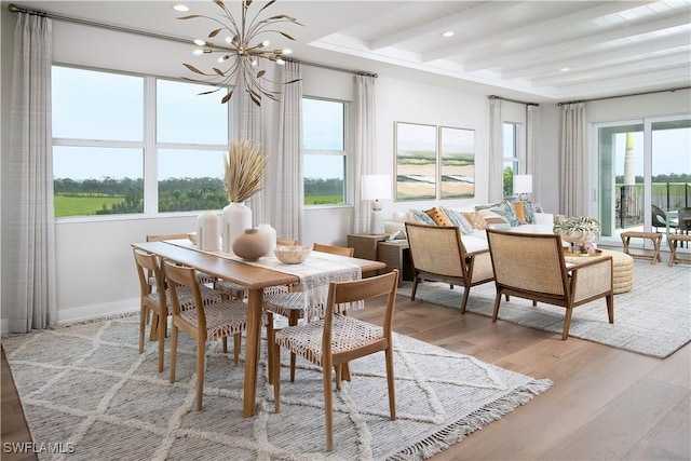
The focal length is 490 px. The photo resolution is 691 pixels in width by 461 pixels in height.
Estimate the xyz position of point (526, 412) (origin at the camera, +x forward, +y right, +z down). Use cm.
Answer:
(249, 92, 93)

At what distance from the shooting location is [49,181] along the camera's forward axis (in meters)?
3.99

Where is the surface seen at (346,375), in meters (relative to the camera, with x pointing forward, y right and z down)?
(2.86, 0.00, 0.85)

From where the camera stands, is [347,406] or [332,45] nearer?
[347,406]

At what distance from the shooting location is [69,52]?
414cm

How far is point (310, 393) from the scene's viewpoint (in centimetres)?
270

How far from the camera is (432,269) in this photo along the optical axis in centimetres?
470

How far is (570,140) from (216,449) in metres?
8.50

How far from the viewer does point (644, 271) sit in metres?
6.30

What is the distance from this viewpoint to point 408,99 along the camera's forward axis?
6.83 meters

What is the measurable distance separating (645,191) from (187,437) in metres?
8.49

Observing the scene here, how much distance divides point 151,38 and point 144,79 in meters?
0.38

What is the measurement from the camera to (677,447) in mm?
2145

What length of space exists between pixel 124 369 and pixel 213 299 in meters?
0.70

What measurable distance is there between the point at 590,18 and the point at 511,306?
9.04 ft

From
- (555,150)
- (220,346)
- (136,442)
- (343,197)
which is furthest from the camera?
(555,150)

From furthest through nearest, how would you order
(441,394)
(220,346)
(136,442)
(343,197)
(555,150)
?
(555,150)
(343,197)
(220,346)
(441,394)
(136,442)

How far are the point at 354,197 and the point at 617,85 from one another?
473cm

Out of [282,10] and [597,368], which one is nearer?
[597,368]

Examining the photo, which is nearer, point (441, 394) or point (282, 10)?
point (441, 394)

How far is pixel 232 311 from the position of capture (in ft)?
9.10

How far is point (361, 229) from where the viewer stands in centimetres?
617

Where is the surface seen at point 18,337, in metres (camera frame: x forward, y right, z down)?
(3.78, -2.52, 0.83)
